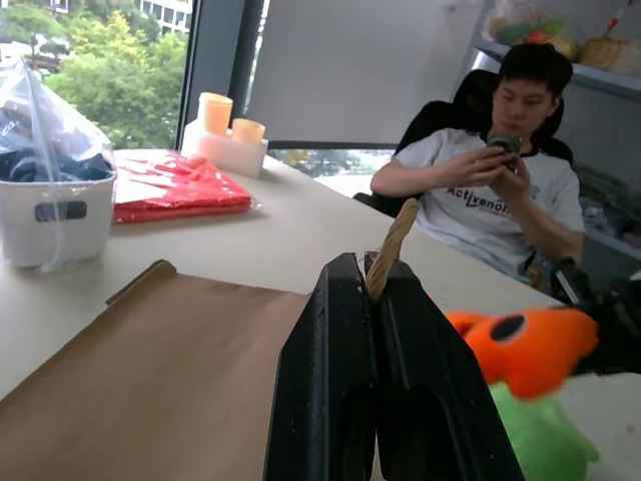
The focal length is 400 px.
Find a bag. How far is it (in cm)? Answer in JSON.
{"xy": [56, 164], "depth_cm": 35.9}
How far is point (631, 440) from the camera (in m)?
0.38
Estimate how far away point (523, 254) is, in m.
1.08
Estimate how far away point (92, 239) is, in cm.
37.5
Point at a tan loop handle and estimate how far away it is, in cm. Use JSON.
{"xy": [391, 251], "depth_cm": 7.8}
